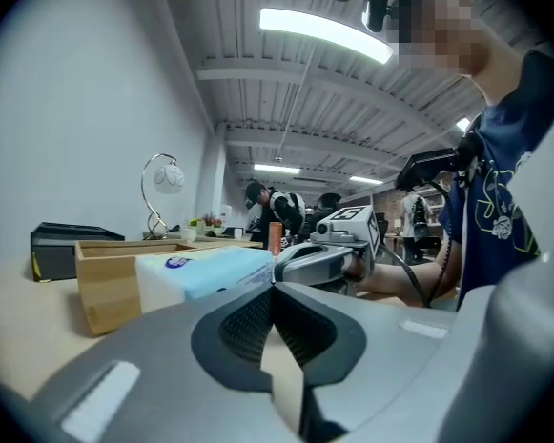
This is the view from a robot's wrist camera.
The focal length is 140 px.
the point at column 228, row 96 → the point at column 258, row 173 length (feet): 8.5
the point at column 178, row 105 → the point at column 318, row 191 length (feet): 14.5
extra camera distance the point at column 258, row 173 compared to the point at column 178, row 105 (feet): 10.2
distance camera to the point at column 318, row 191 (feet): 15.6
nearer item, the point at column 228, row 96 vs the point at column 145, row 227: point at column 145, row 227
estimated depth of the point at column 194, row 134 (feet): 6.1
distance from the point at column 148, row 157 to the point at column 145, row 227 (feet): 2.3
